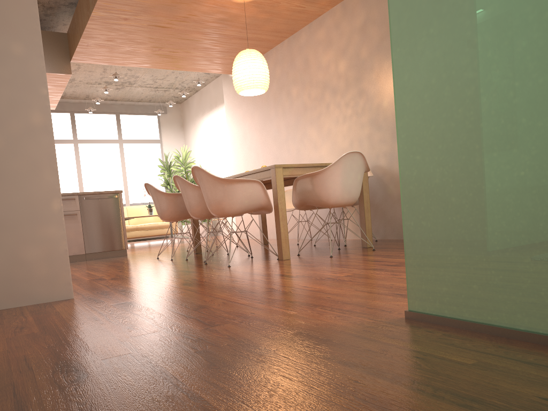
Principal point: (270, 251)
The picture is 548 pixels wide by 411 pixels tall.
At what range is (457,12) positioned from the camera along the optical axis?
1358 mm

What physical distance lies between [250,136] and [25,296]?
5.57 metres

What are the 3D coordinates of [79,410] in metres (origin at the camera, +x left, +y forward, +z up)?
(0.44, 1.08, -0.36)

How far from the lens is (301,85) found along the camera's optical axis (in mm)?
6400

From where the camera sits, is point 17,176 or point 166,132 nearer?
point 17,176

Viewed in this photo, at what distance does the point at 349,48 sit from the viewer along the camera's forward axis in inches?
217

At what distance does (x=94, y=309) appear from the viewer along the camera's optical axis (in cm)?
243

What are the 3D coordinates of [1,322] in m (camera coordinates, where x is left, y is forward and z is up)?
(1.30, 2.28, -0.34)

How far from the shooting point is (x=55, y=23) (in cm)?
680

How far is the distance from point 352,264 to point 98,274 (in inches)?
90.4

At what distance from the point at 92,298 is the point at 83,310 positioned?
39 centimetres

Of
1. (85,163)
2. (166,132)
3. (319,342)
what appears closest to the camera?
(319,342)

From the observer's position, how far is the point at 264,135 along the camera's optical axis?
7.38 metres

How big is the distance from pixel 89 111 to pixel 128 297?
878cm

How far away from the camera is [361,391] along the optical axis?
3.42 ft

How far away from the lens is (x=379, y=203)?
17.6 feet

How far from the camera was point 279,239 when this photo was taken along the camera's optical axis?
4.04 metres

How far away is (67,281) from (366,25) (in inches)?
167

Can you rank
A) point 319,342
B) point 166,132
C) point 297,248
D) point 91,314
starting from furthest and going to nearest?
point 166,132, point 297,248, point 91,314, point 319,342

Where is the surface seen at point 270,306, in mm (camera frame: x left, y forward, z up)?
(0, 2078, -244)

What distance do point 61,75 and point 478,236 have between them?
687cm

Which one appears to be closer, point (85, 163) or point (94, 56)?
point (94, 56)

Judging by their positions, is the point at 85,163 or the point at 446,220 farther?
the point at 85,163
